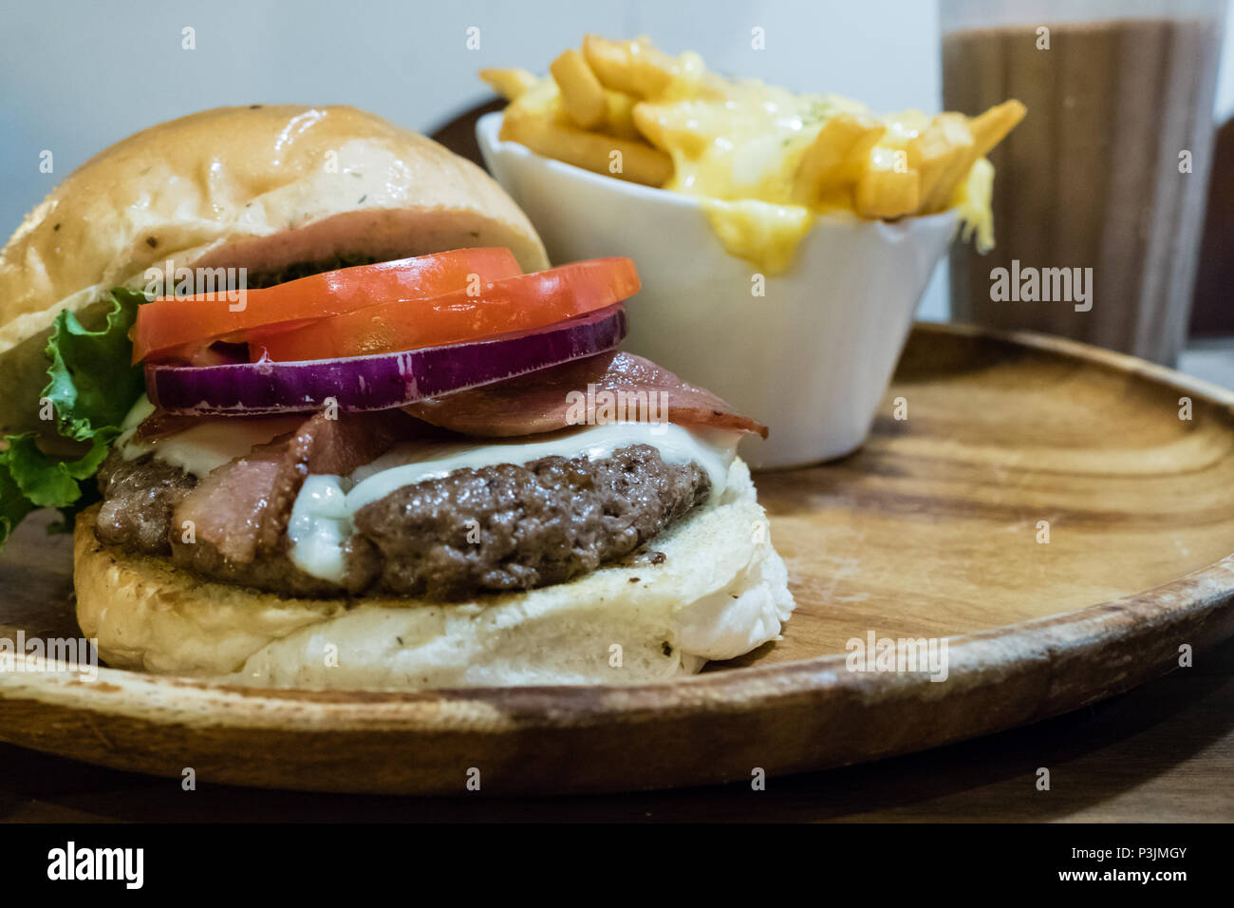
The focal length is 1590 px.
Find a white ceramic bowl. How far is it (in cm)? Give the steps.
Pixel: (717, 312)
Opposite edges: (480, 150), (891, 372)
Size in pixels = sqrt((891 - 480)**2 + (372 - 150)**2) = 467 px
Physical size ~ 10.0 cm
Distance = focal length * physical size / size in pixels = 1590 * 10.0 / 467 = 34.0 cm
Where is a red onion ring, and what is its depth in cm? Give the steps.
Pixel: (379, 373)
Opposite edges: (153, 399), (624, 336)
Size in pixels = sqrt((624 - 153)**2 + (399 - 336)**2) = 475 px
Physical size ~ 7.4 cm
Distance = focal length * physical size / size in pixels = 1590 * 7.4 / 475 = 24.8 cm
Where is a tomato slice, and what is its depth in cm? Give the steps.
Pixel: (456, 314)
Opposite edges: (252, 354), (637, 277)
Size in pixels = sqrt((637 - 252)**2 + (354 - 277)**2) = 393 px
Physical size ~ 6.2 cm
Distance = focal length * physical size / size in pixels = 1590 * 6.2 / 393 = 25.1 cm
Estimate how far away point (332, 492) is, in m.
0.237
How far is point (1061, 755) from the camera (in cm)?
23.2
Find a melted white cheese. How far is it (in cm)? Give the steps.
Pixel: (439, 460)
Opposite edges: (291, 516), (732, 434)
Size in pixels = sqrt((732 - 291)**2 + (516 - 434)**2) = 449 px
Physical size ~ 6.9 cm
Distance = focal length * physical size / size in pixels = 1590 * 6.9 / 449 = 24.4 cm
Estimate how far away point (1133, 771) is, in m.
0.227
